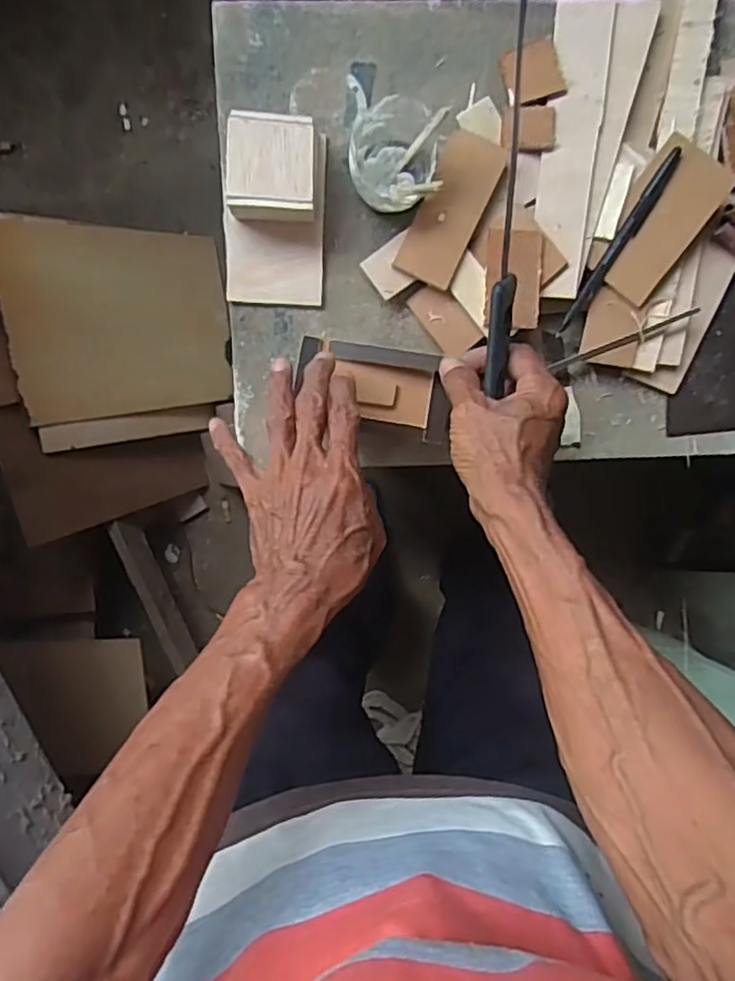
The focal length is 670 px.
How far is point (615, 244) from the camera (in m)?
0.49
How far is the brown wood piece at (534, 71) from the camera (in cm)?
49.8
